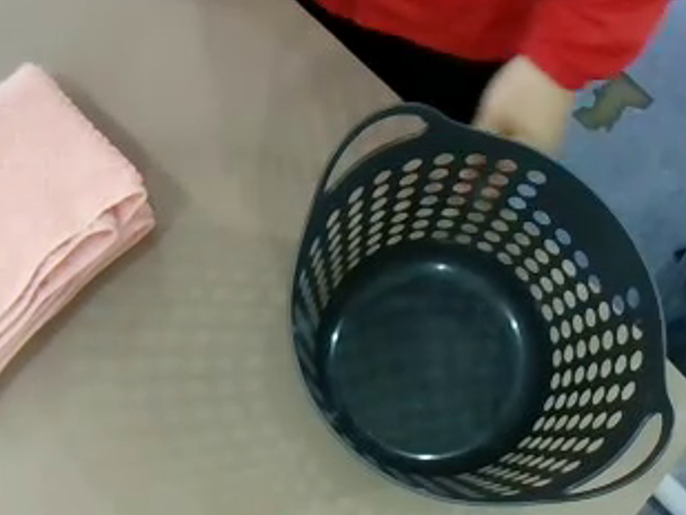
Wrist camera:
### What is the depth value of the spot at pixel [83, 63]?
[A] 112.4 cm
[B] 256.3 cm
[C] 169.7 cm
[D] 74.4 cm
[D]

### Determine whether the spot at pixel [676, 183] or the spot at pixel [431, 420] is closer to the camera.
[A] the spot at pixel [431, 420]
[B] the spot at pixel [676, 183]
[A]

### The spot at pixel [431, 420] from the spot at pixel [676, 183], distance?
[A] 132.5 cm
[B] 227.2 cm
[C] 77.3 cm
[A]

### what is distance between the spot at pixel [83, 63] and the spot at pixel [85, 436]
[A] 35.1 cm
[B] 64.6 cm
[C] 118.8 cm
[A]

